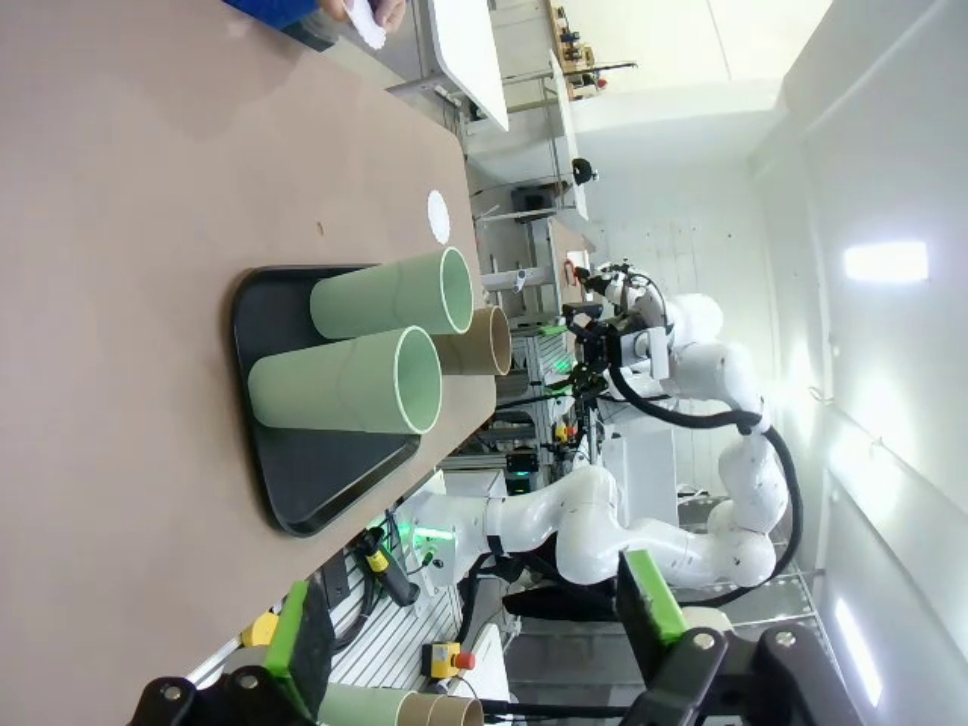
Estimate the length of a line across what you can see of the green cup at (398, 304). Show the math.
Physical size ≈ 17.0 cm
Edges: (315, 325), (471, 286)
Apparent size = √((471 - 315)² + (325 - 286)²) = 161 px
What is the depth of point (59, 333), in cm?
28.2
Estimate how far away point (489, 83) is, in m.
1.62
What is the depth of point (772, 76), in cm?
369.3
